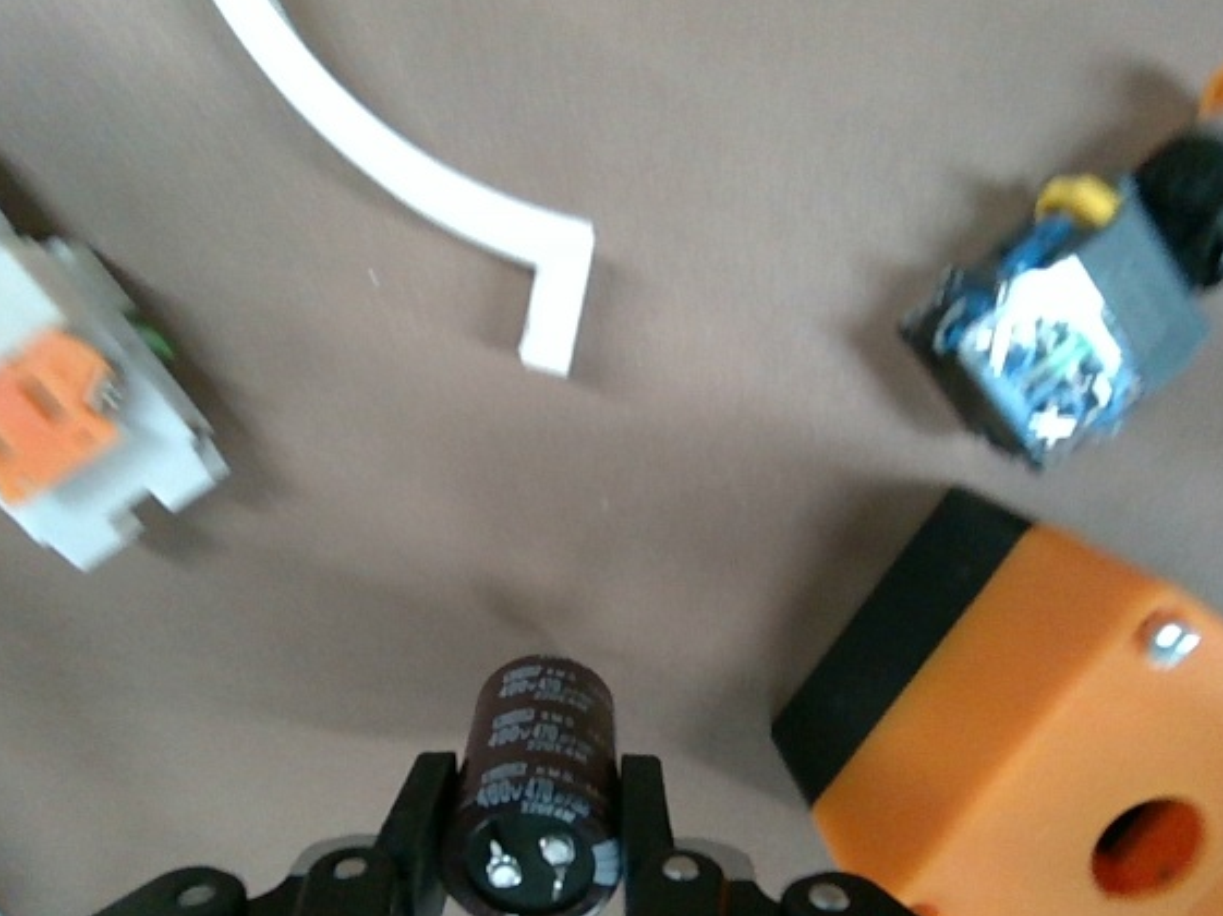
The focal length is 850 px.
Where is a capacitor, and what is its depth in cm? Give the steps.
Location: (535, 781)
Edges: (459, 796), (616, 788)
Size in pixels = √((616 − 459)² + (796 − 788)²) = 157 px
Physical size ≈ 2.6 cm
Depth = focal length × physical size / size in pixels = 850 × 2.6 / 157 = 14.1 cm
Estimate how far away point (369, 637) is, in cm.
18.8
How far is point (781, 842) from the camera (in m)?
0.215
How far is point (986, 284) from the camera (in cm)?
15.9
